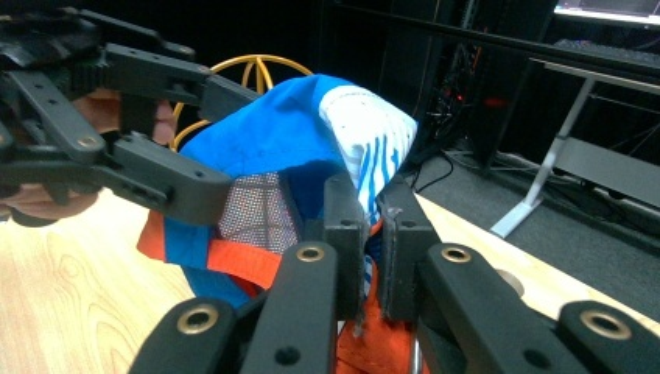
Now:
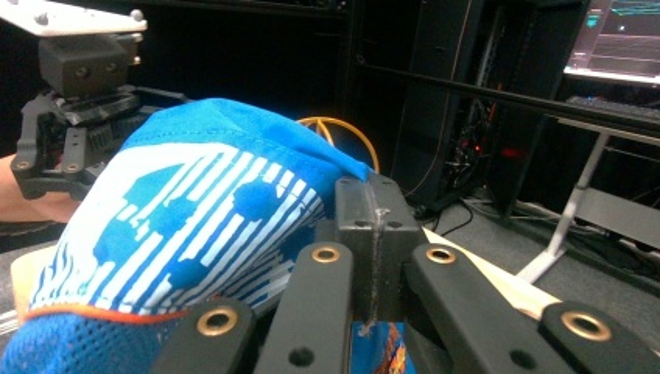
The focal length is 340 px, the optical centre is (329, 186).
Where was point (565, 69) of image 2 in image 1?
[556, 8]
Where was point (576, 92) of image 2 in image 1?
[565, 34]
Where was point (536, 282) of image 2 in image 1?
[511, 233]
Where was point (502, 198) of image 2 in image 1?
[482, 149]
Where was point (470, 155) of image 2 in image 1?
[453, 105]
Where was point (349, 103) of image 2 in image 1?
[325, 49]
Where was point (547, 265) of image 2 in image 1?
[523, 215]
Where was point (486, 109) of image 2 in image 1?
[470, 56]
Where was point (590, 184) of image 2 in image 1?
[571, 133]
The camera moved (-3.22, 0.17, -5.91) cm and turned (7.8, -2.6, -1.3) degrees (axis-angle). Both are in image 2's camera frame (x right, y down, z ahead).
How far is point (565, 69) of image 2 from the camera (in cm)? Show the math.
Same point in image 1: (556, 8)
Lens distortion: small
Corrected for the turn = (556, 8) rotated by (-7.8, 2.6, 1.3) degrees = (568, 64)
Disparity in y = 64 - 69 = -5 px, too small to triangulate
Depth ≈ 138.0 cm
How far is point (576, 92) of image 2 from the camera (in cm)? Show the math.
Same point in image 1: (565, 34)
Lens distortion: small
Corrected for the turn = (565, 34) rotated by (-7.8, 2.6, 1.3) degrees = (579, 88)
Disparity in y = 88 - 92 = -4 px, too small to triangulate
Depth ≈ 140.4 cm
